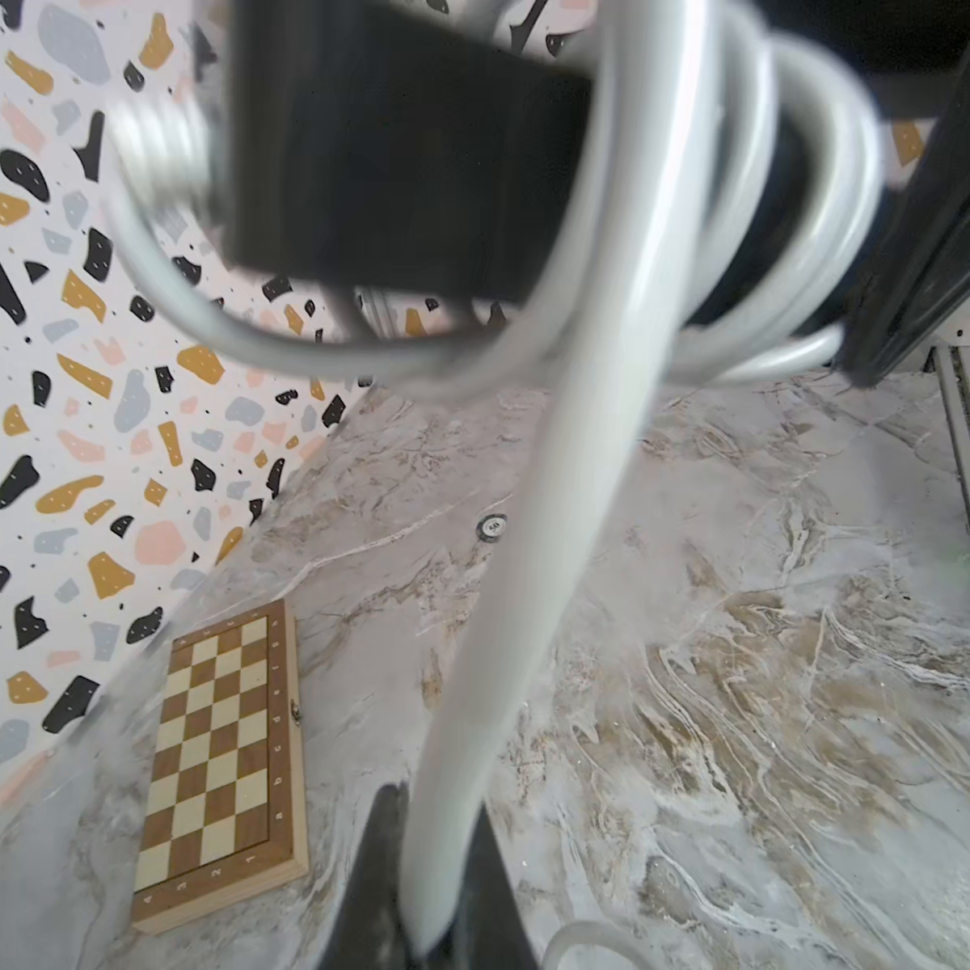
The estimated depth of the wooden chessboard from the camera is 44.9cm.
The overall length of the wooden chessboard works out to 23.6cm.
